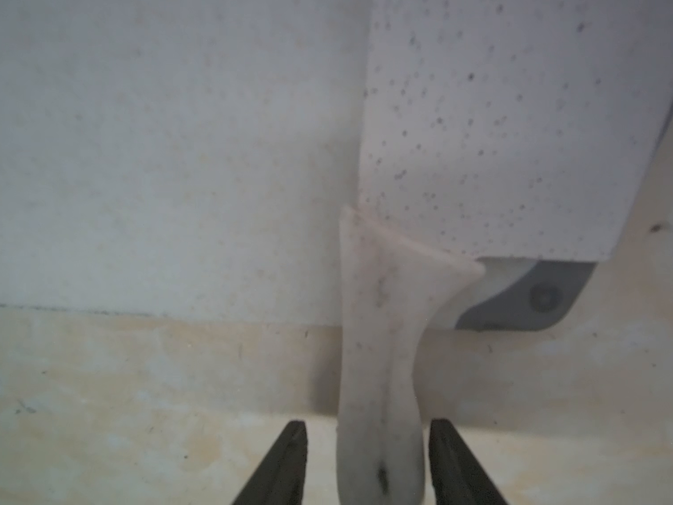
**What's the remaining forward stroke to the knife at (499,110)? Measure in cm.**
About 0.8 cm along the axis.

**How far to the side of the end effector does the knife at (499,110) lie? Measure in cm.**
2.8 cm to the right.

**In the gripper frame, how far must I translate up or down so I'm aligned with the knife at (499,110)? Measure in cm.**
That's 8.4 cm up, gripper frame.

